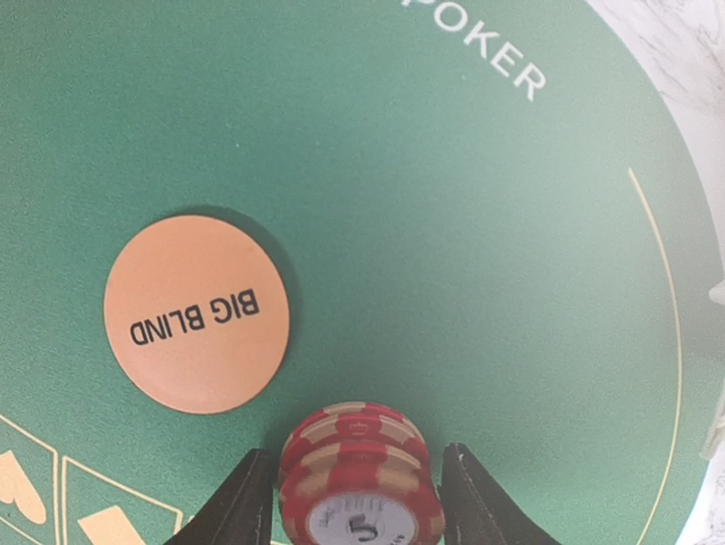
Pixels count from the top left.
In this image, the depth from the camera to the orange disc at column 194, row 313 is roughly 0.09 metres.
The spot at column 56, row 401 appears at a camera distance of 0.09 metres.
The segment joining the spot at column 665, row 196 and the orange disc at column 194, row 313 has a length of 0.15 metres.
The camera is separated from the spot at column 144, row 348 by 0.09 metres.
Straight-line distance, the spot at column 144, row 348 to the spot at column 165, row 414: 0.02 metres.
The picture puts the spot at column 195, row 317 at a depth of 0.09 metres.
